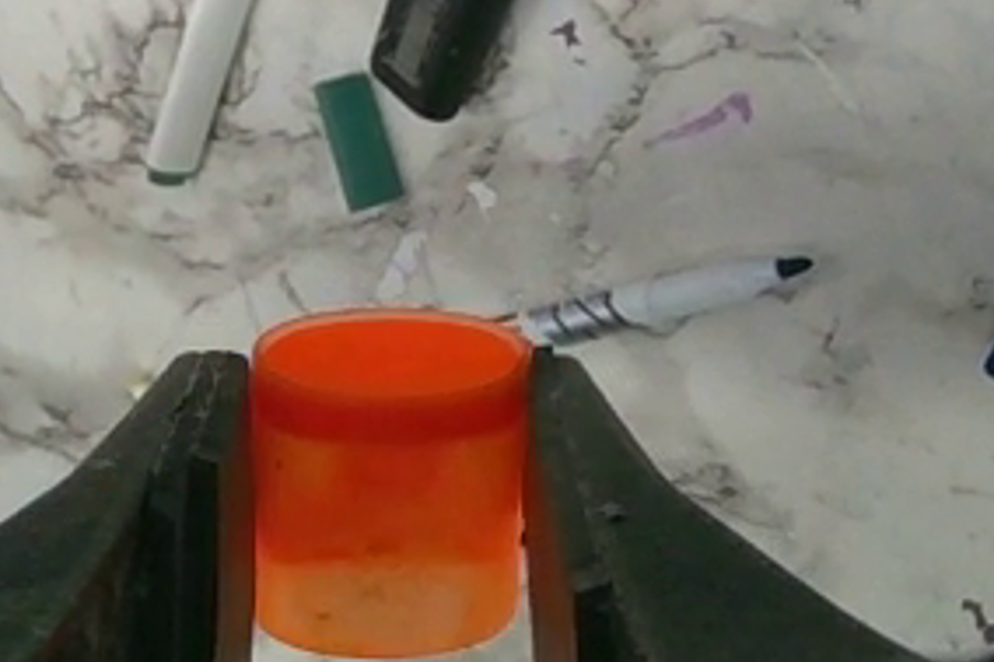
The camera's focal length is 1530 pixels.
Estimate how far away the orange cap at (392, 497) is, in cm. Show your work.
Real size: about 3.3 cm
Edge pixels: (392, 313), (392, 656)
Apparent size = 656 - 313 = 343 px
Distance from the camera = focal length * real size / apparent size = 1530 * 3.3 / 343 = 14.7 cm
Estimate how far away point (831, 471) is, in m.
0.295
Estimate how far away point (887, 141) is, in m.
0.266
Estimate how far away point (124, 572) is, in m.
0.091
